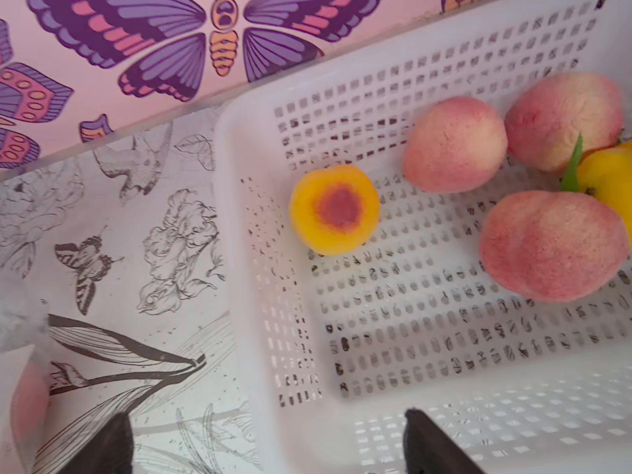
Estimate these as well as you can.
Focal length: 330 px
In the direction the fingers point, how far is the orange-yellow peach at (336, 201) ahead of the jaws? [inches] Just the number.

7.0

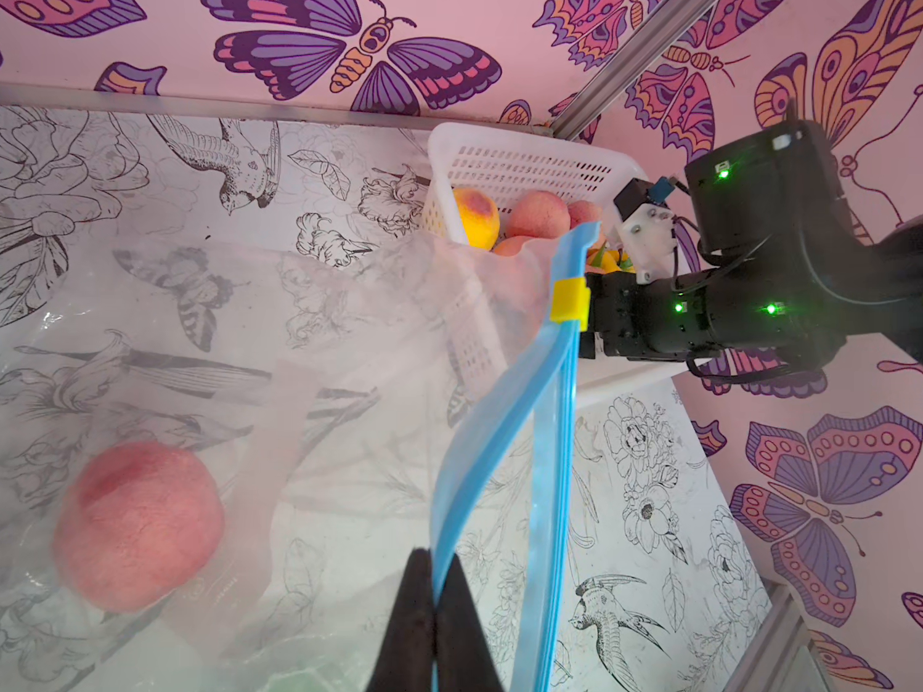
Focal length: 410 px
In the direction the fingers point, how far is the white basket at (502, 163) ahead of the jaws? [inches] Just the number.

15.1

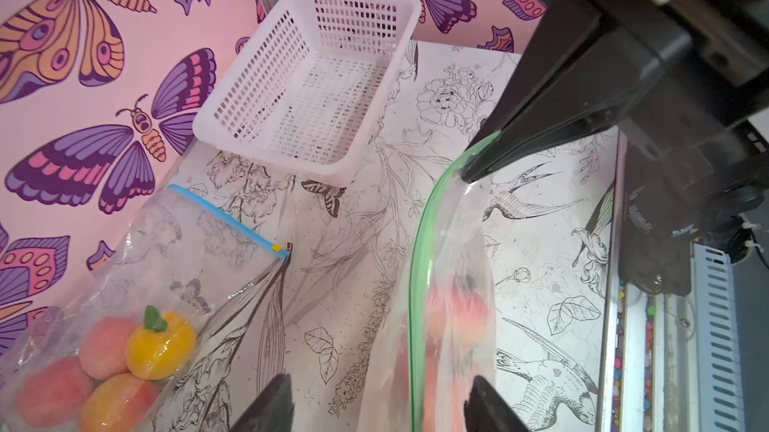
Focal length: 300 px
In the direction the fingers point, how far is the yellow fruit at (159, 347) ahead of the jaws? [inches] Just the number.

7.4

